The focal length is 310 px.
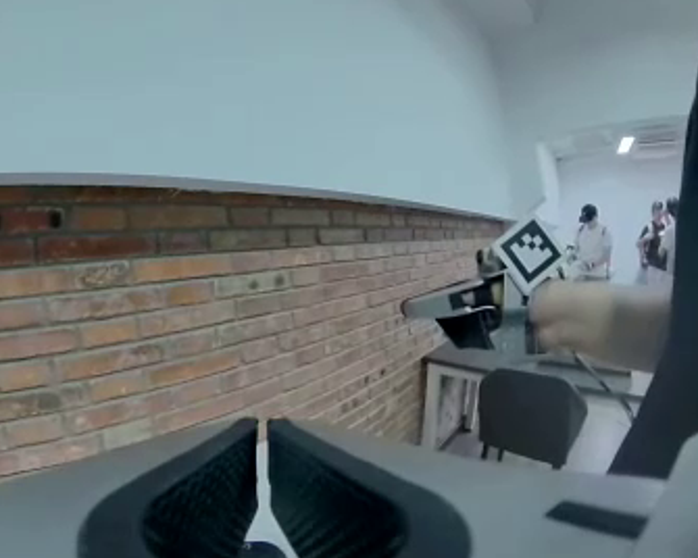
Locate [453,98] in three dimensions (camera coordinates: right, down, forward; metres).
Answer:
(0.572, -0.898, 1.524)

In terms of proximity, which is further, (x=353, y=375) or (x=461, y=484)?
(x=353, y=375)

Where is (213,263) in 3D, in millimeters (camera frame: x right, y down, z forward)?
(-309, -36, 677)

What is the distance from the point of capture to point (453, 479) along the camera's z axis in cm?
7.7

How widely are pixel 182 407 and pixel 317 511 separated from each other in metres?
0.69

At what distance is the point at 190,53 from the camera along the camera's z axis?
46.4 centimetres

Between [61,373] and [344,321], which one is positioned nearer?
[61,373]

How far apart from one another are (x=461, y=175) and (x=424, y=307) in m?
1.33

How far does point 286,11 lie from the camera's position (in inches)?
25.74

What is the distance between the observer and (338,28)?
815mm

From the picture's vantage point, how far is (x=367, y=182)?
2.968 feet

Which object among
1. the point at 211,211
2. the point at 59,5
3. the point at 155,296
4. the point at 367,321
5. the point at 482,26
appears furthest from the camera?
the point at 482,26

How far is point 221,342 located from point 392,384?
85.4 centimetres

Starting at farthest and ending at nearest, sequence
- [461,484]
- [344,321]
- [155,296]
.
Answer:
[344,321]
[155,296]
[461,484]

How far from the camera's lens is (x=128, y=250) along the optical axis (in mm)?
518

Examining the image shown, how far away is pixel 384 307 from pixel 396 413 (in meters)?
0.51

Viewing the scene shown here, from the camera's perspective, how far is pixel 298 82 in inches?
27.06

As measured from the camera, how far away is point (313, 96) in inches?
28.67

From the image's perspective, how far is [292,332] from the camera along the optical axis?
88.2 cm

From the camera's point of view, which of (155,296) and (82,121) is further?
(155,296)

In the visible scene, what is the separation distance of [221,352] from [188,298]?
16.3 centimetres

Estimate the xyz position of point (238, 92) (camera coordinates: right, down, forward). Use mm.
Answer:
(-206, -387, 556)

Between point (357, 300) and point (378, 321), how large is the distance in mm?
162
